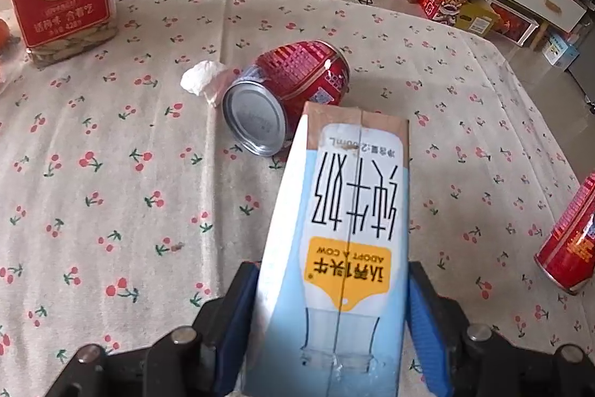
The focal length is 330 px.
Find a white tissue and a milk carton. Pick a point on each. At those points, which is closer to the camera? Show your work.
White tissue: at (209, 79), depth ≈ 20.1 cm
Milk carton: at (326, 333), depth ≈ 8.9 cm
Comparison: 8.9 < 20.1
Answer: milk carton
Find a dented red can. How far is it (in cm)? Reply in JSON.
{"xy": [575, 248], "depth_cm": 18.2}
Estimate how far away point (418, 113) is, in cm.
28.1
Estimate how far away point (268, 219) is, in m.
0.19
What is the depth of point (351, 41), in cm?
30.6
